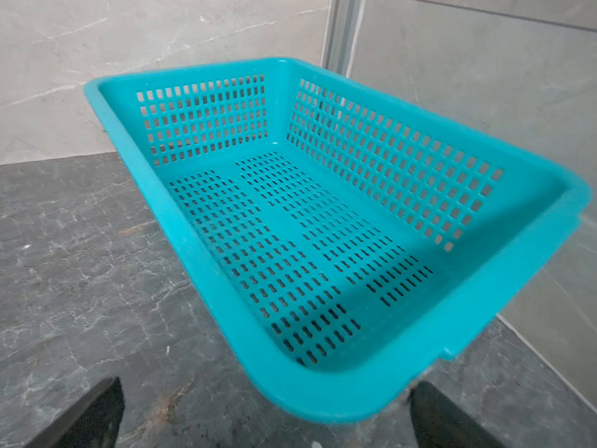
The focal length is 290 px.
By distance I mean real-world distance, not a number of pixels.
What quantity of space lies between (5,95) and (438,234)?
0.50 metres

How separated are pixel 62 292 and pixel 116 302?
4.6 cm

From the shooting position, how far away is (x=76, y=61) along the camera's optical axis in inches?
12.97

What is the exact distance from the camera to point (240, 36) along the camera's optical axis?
15.62 inches

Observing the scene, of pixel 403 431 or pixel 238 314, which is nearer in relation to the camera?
pixel 238 314

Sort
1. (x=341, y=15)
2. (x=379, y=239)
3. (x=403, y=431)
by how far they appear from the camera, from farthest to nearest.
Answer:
(x=341, y=15), (x=379, y=239), (x=403, y=431)

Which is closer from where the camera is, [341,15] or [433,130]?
[433,130]

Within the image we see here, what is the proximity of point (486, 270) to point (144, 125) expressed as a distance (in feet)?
1.07

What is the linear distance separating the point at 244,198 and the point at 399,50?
26.1 cm

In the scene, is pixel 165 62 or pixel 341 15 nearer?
pixel 165 62

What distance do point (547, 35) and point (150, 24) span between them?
1.302 ft

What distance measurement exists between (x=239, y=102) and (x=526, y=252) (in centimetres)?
32.6

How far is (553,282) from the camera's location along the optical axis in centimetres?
28.1

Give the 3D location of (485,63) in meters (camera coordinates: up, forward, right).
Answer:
(0.142, 0.300, 0.175)

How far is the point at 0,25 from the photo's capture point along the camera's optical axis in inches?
11.18

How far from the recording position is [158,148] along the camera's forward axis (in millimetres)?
328

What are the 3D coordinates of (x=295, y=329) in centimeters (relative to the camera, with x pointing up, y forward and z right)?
(-7.4, 22.1, -0.4)

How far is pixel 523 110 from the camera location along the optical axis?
28.1 centimetres

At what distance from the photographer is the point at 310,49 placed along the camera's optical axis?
1.473 feet

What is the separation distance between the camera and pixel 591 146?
24.7 centimetres

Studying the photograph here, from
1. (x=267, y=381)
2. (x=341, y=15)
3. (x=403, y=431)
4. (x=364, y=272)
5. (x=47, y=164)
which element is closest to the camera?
(x=267, y=381)

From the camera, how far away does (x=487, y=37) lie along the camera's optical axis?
29.3 centimetres

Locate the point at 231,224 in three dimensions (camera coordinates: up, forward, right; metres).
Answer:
(0.000, 0.294, -0.070)
